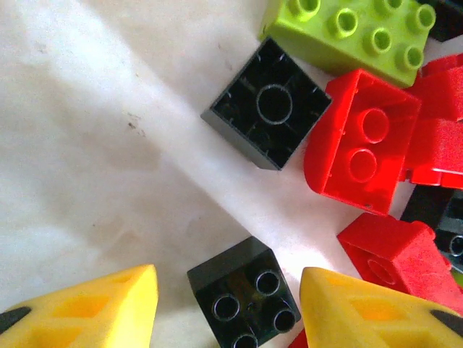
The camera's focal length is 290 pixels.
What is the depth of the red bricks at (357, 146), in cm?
10.5
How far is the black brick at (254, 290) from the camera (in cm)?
10.2
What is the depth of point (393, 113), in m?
0.109
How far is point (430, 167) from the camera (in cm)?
10.4
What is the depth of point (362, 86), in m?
0.104
